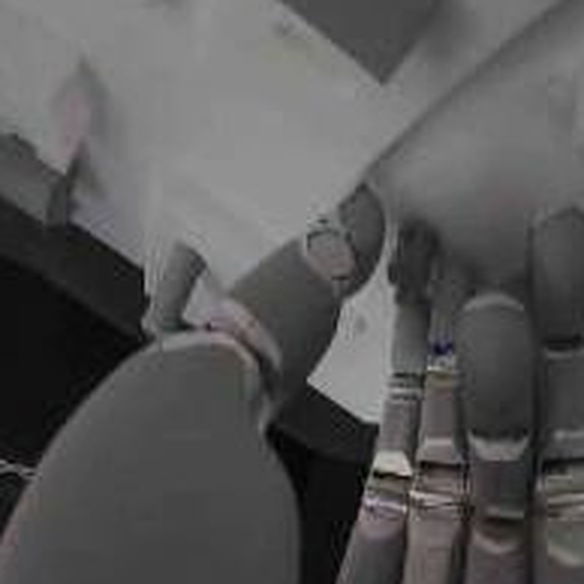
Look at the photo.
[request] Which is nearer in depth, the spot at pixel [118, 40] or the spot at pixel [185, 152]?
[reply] The spot at pixel [118, 40] is closer to the camera.
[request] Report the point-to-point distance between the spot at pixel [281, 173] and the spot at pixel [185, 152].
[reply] That's roughly 4.3 cm.
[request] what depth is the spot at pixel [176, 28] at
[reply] Depth: 10.6 cm.
